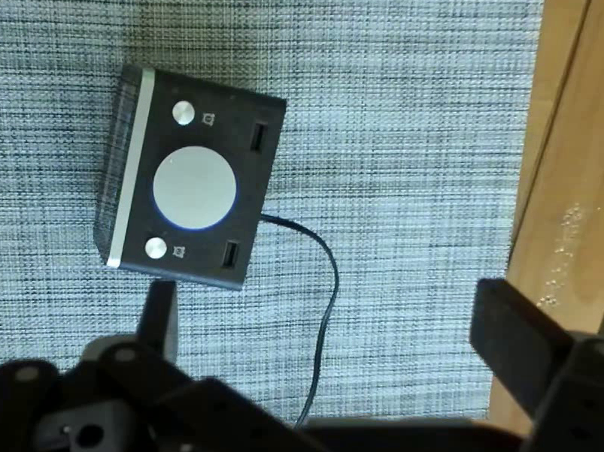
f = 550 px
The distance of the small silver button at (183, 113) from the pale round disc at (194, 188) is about 4 centimeters.
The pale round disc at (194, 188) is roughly 4 centimeters across.
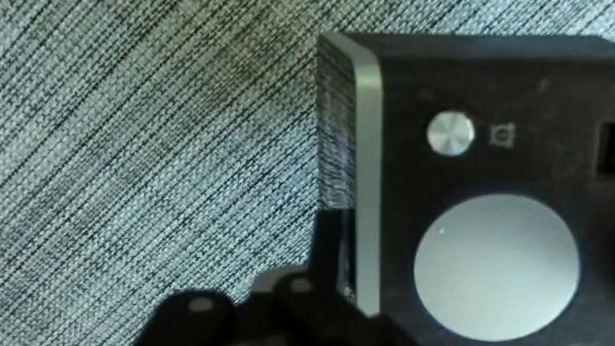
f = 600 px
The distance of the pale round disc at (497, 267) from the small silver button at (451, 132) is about 4 centimeters.
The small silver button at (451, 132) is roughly 1 centimeter across.
